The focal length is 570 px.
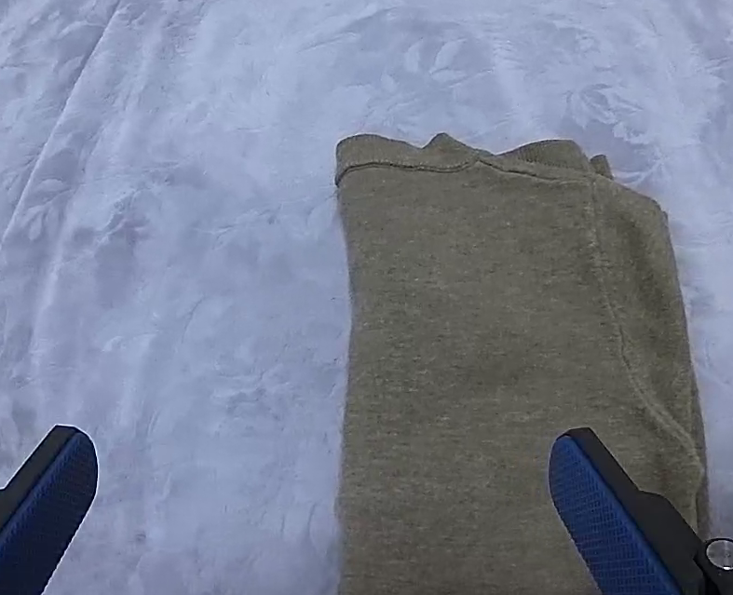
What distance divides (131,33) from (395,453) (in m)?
0.408

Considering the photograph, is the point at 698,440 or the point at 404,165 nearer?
the point at 698,440

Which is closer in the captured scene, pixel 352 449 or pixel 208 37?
pixel 352 449

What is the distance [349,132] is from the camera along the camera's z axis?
15.43 inches

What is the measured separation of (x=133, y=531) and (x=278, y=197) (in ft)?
0.770

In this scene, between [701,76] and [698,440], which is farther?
[701,76]

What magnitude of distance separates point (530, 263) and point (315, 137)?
0.573ft

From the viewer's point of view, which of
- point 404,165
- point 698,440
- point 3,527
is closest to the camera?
point 3,527

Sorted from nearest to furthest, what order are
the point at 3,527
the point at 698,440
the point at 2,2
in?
the point at 3,527
the point at 698,440
the point at 2,2

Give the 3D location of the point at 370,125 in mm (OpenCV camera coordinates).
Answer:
(4, -121, 393)

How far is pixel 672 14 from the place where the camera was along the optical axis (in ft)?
1.359

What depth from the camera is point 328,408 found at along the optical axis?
32.9cm

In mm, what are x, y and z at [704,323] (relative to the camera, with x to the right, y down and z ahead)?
(220, 19, 329)

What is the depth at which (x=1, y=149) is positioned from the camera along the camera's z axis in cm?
41.5

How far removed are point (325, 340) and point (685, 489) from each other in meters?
0.221

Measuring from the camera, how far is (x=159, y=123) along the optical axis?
40.6cm

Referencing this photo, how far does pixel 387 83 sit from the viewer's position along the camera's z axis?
0.405m

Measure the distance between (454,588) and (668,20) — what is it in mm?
469

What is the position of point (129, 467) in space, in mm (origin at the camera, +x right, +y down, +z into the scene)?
(-143, 106, 321)

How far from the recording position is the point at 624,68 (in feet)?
1.300

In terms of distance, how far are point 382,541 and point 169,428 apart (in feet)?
0.491

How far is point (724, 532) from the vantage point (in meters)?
0.282

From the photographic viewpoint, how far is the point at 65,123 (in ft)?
1.347
